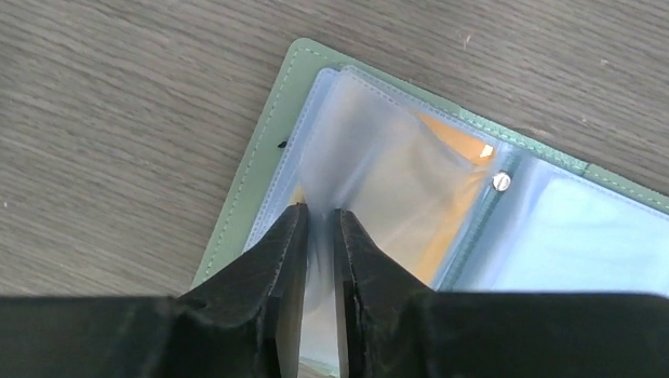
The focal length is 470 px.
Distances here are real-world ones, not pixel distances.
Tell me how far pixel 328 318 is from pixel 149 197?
0.251 ft

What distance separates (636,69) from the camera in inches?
5.80

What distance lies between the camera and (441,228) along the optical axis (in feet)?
0.510

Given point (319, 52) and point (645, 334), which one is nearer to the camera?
point (645, 334)

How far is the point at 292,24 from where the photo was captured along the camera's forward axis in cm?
15.0

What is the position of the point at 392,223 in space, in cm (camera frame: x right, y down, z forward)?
(1.9, 1.1, 15.5)

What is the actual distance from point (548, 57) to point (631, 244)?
0.219 ft

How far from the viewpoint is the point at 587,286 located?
156 millimetres

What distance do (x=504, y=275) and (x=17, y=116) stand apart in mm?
177

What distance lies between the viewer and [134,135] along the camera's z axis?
161 mm

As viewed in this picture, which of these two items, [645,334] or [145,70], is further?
[145,70]

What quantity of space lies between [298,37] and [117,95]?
0.066 metres

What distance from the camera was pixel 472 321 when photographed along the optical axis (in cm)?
3.4

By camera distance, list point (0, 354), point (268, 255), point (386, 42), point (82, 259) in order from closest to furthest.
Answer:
point (0, 354) → point (268, 255) → point (386, 42) → point (82, 259)

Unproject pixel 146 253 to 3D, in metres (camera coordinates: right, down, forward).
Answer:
(-0.068, 0.023, 0.169)

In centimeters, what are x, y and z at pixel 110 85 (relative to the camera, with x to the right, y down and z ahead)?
(-7.7, -3.6, 15.8)

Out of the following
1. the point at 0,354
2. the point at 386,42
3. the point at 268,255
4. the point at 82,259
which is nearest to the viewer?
the point at 0,354

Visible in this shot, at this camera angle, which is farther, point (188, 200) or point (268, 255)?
point (188, 200)

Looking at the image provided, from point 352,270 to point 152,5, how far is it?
0.380 feet

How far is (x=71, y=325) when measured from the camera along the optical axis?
3.3cm

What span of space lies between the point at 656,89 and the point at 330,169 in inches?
4.22

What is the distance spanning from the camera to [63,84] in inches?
6.24

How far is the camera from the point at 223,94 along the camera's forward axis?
0.512 ft
